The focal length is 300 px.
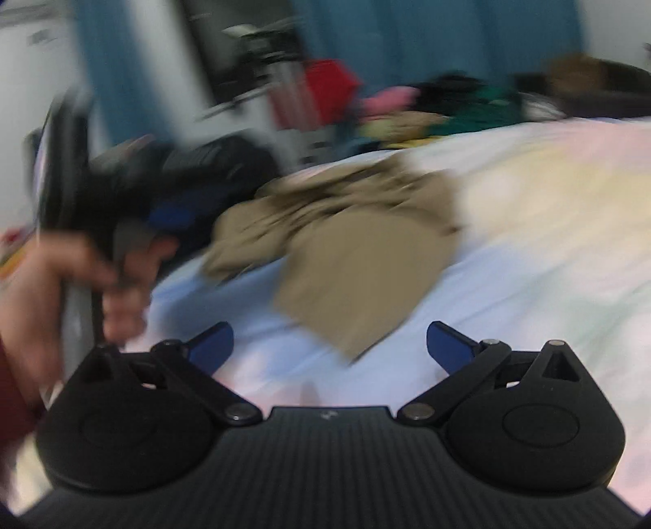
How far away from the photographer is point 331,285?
0.287 metres

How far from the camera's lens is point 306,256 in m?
0.303

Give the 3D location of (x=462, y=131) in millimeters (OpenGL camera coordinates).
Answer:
(494, 470, -1001)

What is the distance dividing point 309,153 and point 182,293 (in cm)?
97.3

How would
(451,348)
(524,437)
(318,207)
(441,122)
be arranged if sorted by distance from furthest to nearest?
1. (441,122)
2. (318,207)
3. (451,348)
4. (524,437)

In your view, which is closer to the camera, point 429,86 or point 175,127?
point 429,86

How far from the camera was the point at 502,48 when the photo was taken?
1.114 m

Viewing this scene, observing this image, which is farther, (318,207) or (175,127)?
(175,127)

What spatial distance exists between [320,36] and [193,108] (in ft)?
3.066

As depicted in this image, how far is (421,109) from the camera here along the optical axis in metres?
1.151

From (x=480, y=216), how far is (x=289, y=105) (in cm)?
93.5

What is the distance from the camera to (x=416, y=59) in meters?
1.226

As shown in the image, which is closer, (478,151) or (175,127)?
(478,151)

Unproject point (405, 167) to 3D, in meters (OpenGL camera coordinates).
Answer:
(0.082, 0.098, -0.323)

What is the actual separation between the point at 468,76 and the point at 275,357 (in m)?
1.588

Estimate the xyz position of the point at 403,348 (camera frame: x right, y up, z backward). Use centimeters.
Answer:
(6.2, -8.0, -24.9)

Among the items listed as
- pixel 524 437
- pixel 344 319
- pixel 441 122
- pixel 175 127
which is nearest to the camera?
pixel 524 437

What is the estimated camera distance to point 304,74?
3.567ft

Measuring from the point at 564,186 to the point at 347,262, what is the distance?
328mm

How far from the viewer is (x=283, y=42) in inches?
40.33

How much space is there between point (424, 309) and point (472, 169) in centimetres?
24.5

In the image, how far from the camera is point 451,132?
102.3cm

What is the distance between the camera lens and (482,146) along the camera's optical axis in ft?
1.511
